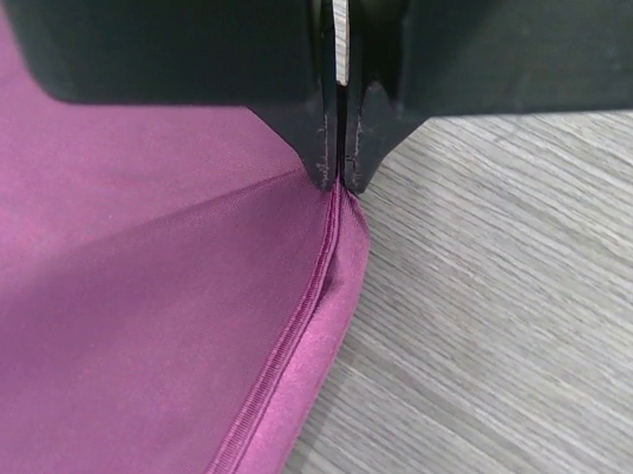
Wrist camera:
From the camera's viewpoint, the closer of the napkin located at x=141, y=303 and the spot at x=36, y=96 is the napkin located at x=141, y=303.
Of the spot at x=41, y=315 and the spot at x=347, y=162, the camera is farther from the spot at x=41, y=315.
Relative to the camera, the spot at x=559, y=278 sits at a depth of 0.136 m.
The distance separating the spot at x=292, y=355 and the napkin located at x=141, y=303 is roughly 0.049 m.
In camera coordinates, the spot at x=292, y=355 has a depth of 0.135 m.
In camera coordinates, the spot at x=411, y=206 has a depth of 0.147 m.
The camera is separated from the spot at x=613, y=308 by 0.132 m.
